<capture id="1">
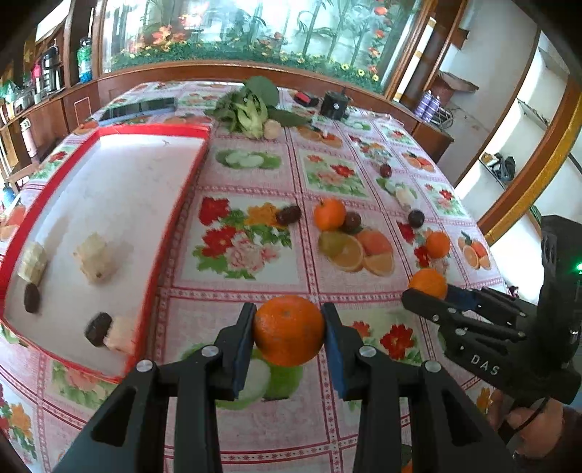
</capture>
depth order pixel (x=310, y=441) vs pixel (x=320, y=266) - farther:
Pixel (x=320, y=266).
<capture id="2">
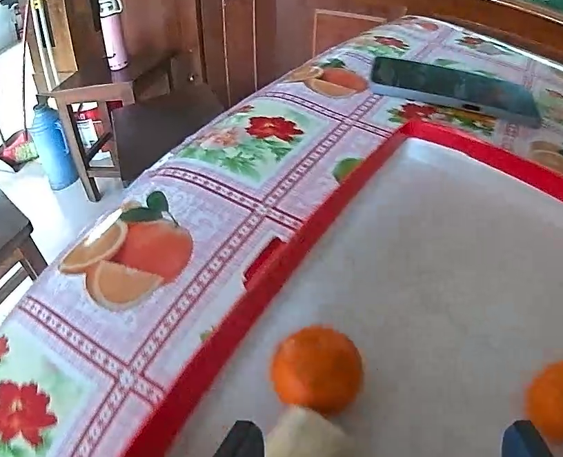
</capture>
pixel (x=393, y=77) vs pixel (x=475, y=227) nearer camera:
Pixel (x=475, y=227).
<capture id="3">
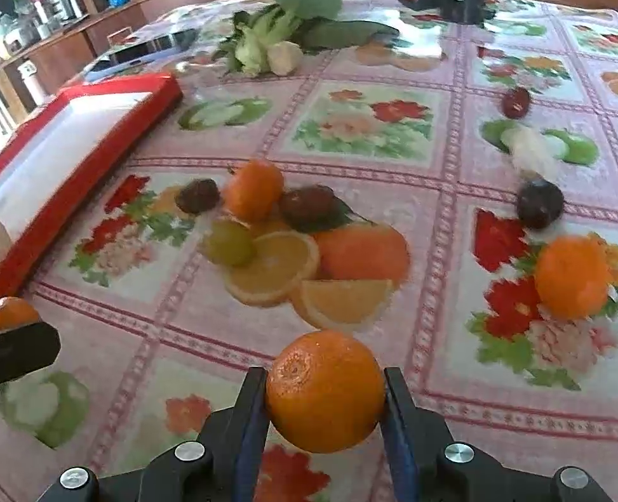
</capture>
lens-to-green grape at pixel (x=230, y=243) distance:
18.8 centimetres.
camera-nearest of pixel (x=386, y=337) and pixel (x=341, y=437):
Pixel (x=341, y=437).
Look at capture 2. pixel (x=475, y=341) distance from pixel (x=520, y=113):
25.8 centimetres.
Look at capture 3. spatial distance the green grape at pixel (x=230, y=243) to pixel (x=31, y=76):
157.7 centimetres.
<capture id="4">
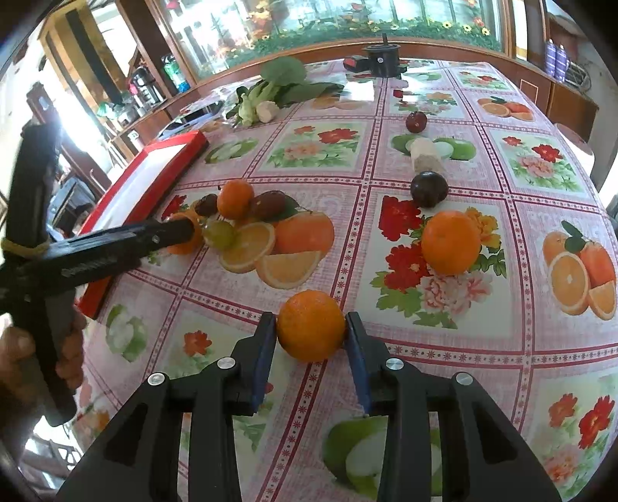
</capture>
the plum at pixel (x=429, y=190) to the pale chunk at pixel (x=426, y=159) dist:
3.4 centimetres.
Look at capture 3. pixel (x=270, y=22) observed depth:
34.9 centimetres.
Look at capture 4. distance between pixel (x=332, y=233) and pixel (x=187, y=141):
30.9 centimetres.
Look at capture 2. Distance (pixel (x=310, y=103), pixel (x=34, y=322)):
25.7 centimetres.
